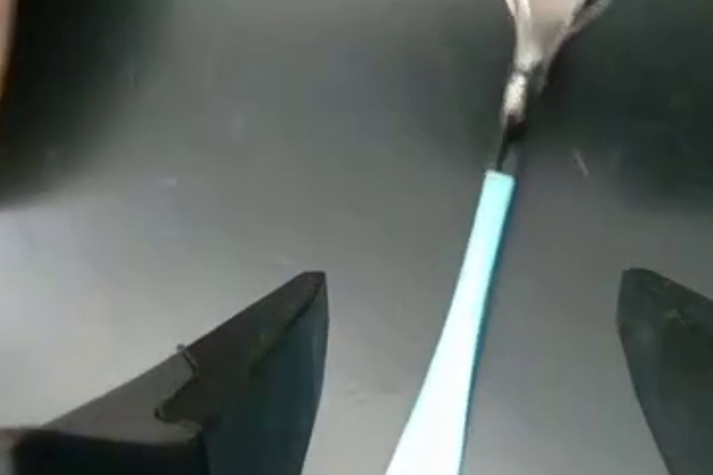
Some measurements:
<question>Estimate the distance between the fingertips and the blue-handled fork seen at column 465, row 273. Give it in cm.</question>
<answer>3.7</answer>
